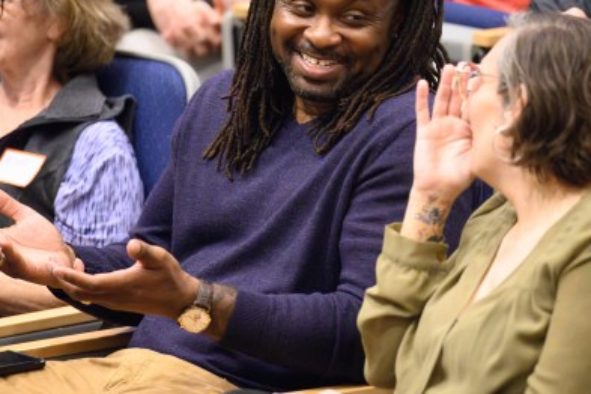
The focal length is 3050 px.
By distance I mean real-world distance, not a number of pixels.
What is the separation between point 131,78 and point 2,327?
1.26m

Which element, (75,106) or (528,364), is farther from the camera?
(75,106)

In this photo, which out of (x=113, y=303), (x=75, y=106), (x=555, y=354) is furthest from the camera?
(x=75, y=106)

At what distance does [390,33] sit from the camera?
16.1ft

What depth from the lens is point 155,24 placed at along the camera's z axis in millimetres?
7609

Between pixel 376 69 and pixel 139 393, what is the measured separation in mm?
677

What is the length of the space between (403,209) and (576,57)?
0.80 m

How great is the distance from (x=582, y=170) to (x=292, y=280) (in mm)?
958

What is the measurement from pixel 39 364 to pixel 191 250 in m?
0.34

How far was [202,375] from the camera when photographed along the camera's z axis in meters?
4.77

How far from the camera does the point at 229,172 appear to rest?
199 inches

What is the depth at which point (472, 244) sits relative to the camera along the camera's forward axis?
430 centimetres

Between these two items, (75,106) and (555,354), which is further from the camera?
(75,106)

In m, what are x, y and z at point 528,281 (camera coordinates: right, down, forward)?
(0.29, 0.11, 3.84)

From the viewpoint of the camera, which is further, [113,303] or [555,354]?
[113,303]

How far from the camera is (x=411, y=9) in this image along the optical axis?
4934mm

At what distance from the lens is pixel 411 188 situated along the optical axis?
178 inches

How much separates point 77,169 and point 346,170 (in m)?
1.33

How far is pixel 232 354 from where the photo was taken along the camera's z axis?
483 centimetres

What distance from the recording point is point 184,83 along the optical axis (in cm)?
624

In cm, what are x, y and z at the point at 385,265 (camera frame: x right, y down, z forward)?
(13, 10, 428)

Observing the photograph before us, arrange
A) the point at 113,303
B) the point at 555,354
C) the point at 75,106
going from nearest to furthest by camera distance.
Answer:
the point at 555,354, the point at 113,303, the point at 75,106

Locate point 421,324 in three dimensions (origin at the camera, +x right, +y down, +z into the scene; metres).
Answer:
(0.17, 0.18, 4.22)
